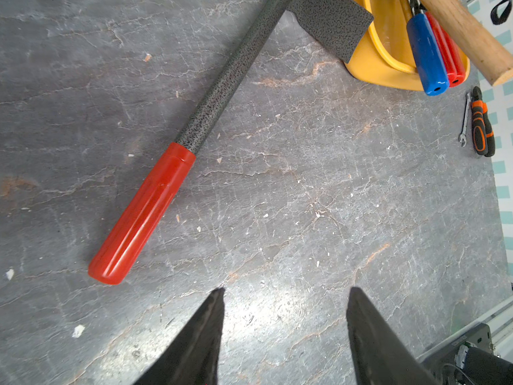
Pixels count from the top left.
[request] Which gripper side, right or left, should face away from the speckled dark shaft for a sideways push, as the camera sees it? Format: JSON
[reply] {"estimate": "right"}
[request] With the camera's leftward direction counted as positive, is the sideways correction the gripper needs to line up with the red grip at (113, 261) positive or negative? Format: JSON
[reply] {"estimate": "positive"}
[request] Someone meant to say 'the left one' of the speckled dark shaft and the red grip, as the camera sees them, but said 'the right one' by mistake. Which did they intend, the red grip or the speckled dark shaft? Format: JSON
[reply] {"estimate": "the red grip"}
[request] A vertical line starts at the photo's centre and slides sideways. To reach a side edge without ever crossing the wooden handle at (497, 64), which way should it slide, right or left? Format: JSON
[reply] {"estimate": "left"}
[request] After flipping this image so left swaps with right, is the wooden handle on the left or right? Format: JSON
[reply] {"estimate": "left"}
